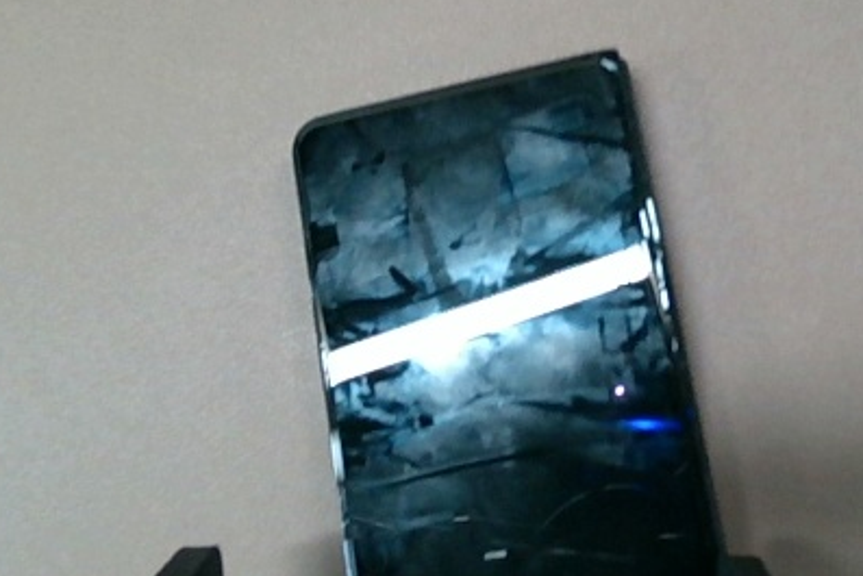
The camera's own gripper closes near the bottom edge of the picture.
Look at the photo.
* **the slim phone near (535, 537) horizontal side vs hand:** Right
